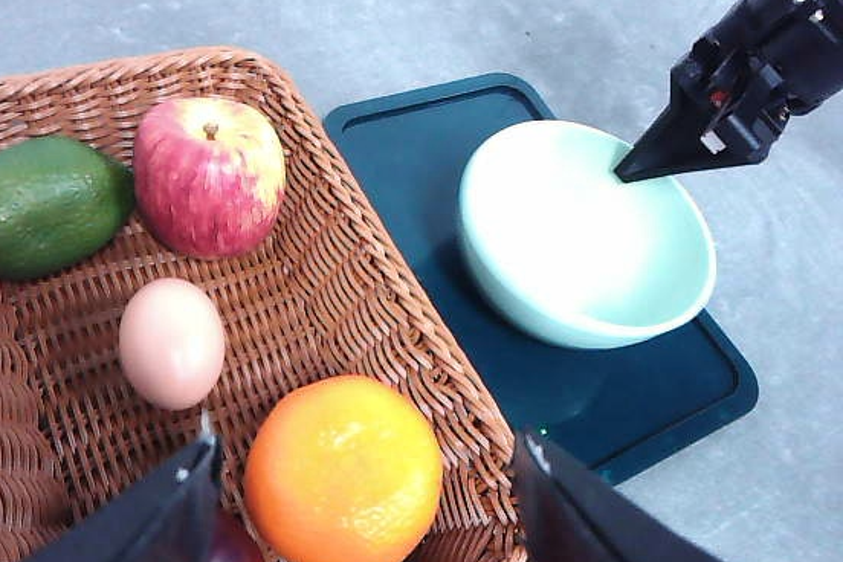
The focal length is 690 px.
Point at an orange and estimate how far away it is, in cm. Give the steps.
Position in the image: (345, 463)
Edge pixels: (259, 433), (432, 520)
Size in pixels = sqrt((432 - 259)^2 + (520 - 433)^2) = 194 px
Actual size ≈ 7.3 cm
Distance from the camera = focal length * actual size / size in pixels = 690 * 7.3 / 194 = 26.0 cm
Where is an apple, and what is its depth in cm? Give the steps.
Position in the image: (209, 168)
Edge pixels: (209, 98), (209, 257)
Size in pixels = 257 - 98 = 159 px
Actual size ≈ 7.5 cm
Distance from the camera = focal length * actual size / size in pixels = 690 * 7.5 / 159 = 32.5 cm
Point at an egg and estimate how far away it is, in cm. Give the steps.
Position in the image: (173, 336)
Edge pixels: (172, 278), (172, 410)
Size in pixels = 410 - 278 = 132 px
Actual size ≈ 5.7 cm
Distance from the camera = focal length * actual size / size in pixels = 690 * 5.7 / 132 = 29.8 cm
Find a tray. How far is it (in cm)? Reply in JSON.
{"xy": [620, 408], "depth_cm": 37.4}
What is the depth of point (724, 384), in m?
0.396
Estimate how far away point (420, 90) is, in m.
0.467
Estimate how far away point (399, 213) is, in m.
0.414
